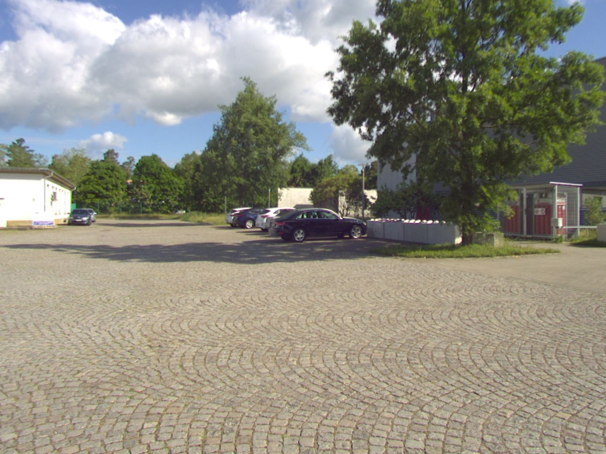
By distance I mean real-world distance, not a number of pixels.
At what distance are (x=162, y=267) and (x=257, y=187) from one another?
3074 centimetres

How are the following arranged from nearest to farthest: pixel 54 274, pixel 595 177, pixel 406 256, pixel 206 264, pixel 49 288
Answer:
pixel 49 288, pixel 54 274, pixel 206 264, pixel 406 256, pixel 595 177

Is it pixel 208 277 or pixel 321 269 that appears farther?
pixel 321 269

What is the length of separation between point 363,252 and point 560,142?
310 inches

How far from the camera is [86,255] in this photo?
16.6 metres

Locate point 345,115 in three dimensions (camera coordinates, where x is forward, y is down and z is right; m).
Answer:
(14.71, -3.45, 1.35)

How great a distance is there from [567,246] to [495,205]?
3.49m

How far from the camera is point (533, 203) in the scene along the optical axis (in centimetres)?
1884

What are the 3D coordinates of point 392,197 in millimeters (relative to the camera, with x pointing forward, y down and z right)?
(30679, -1933, 5972)

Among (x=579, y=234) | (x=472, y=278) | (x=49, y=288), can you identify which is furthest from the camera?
(x=579, y=234)

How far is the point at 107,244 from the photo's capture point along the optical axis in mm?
22104

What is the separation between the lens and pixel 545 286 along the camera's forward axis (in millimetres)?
8098

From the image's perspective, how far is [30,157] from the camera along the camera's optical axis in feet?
254

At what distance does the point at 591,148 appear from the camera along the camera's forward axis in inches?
918

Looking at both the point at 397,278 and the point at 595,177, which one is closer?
the point at 397,278

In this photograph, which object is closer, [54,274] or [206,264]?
[54,274]

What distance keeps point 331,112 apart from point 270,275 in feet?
23.0

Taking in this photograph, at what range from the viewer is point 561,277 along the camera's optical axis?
922cm

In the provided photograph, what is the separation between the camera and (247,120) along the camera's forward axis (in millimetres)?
38661

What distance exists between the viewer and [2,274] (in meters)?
10.3

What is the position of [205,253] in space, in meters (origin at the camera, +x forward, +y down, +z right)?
(16.17, 0.87, -3.33)

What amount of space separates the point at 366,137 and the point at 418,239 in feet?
21.5

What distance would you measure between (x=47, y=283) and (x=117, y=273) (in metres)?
2.00
